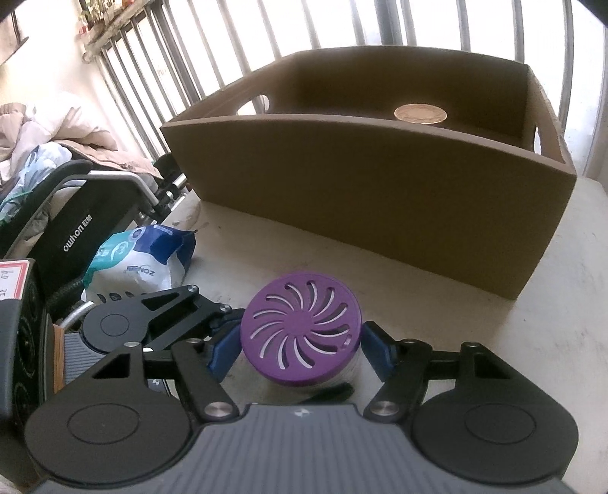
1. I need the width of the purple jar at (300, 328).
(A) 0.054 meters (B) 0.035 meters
(A)
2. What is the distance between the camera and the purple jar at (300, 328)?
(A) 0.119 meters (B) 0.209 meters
(A)
